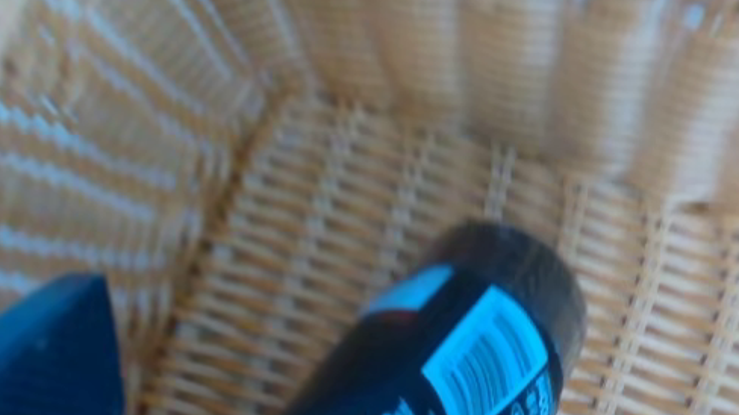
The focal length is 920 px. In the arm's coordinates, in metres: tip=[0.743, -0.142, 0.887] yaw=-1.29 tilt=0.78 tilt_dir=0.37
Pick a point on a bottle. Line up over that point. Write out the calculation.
Bottle: at (444, 383)
Where the gripper would land: (502, 388)
Offset right in the image ≈ -0.011 m
Offset up in the image ≈ 0.000 m
Image right, in the arm's axes = (cos(yaw), sin(yaw)) = (cos(-1.29), sin(-1.29)) = (0.277, -0.961)
Image up, in the arm's axes = (-sin(yaw), cos(yaw)) = (0.961, 0.277)
Move = offset right × image right + offset up × image up = -0.011 × (0.277, -0.961) + 0.000 × (0.961, 0.277) = (-0.003, 0.011) m
Target = tip + move = (0.743, -0.142) + (-0.003, 0.011) = (0.740, -0.131) m
Length of the move = √((-0.003)² + 0.011²) = 0.011 m
Already lined up (within 0.02 m)? 0.011 < 0.02, so yes
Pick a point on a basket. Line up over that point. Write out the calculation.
Basket: at (273, 61)
Where the gripper would land: (502, 388)
Offset right in the image ≈ -0.065 m
Offset up in the image ≈ 0.094 m
Image right, in the arm's axes = (cos(yaw), sin(yaw)) = (cos(-1.29), sin(-1.29)) = (0.277, -0.961)
Image up, in the arm's axes = (-sin(yaw), cos(yaw)) = (0.961, 0.277)
Move = offset right × image right + offset up × image up = -0.065 × (0.277, -0.961) + 0.094 × (0.961, 0.277) = (0.072, 0.089) m
Target = tip + move = (0.743, -0.142) + (0.072, 0.089) = (0.815, -0.053) m
Length of the move = √(0.072² + 0.089²) = 0.114 m
Already lined up (within 0.02 m)? 0.114 ≥ 0.02, so no
